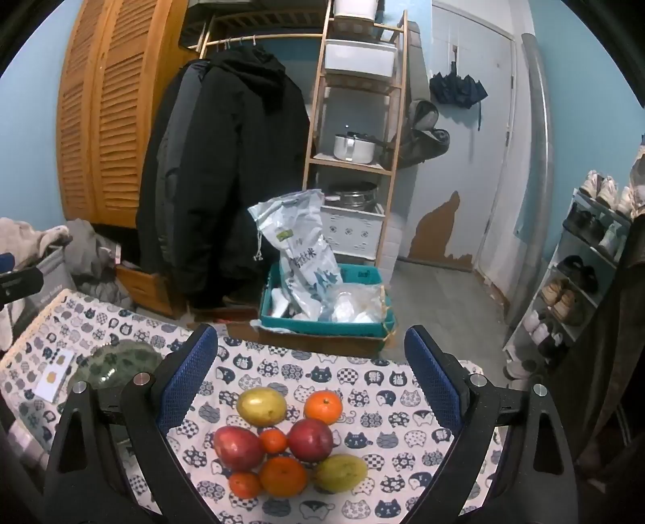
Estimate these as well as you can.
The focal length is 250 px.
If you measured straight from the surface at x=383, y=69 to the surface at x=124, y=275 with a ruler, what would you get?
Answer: 1285 millimetres
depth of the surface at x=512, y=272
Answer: 1288 millimetres
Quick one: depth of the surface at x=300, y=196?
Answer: 662 millimetres
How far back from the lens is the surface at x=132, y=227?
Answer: 769 millimetres
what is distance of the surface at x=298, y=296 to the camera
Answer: 670 millimetres
